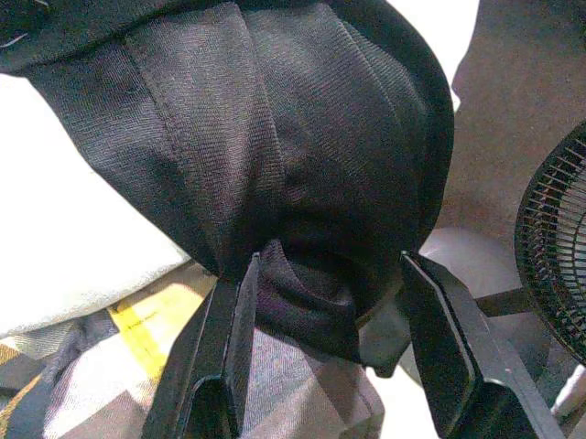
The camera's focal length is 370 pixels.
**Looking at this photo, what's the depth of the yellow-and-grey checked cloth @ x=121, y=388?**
4.1 in.

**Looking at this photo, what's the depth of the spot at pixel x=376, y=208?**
4.8 in.

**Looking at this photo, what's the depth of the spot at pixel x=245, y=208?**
3.9 in.

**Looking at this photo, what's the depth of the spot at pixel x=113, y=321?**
4.4 in.

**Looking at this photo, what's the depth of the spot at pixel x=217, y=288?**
3.6 in.

